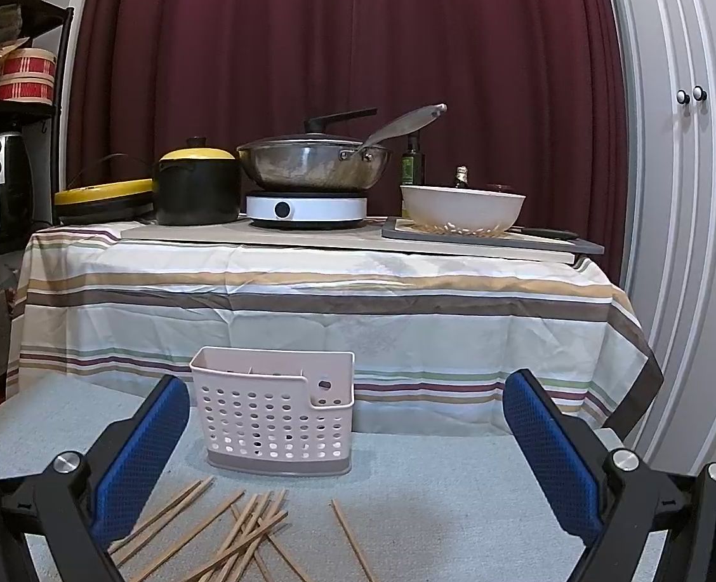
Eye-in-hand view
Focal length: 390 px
Let me know the depth of the black pot @ (x=195, y=188). In cm, please.
Answer:
Estimated at 76.0 cm.
Let me know the depth of the white bowl @ (x=461, y=210). In cm, please.
Answer:
Estimated at 61.5 cm.
Let me know the depth of the striped tablecloth @ (x=329, y=312). In cm, please.
Answer:
Estimated at 59.4 cm.
Let me know the depth of the wok @ (x=310, y=166). In cm, please.
Answer:
Estimated at 66.1 cm.
Let me know the depth of the point at (x=286, y=205). In cm, please.
Answer:
Estimated at 68.1 cm.
Let me know the depth of the utensil holder @ (x=274, y=412). In cm, please.
Answer:
Estimated at 41.5 cm.
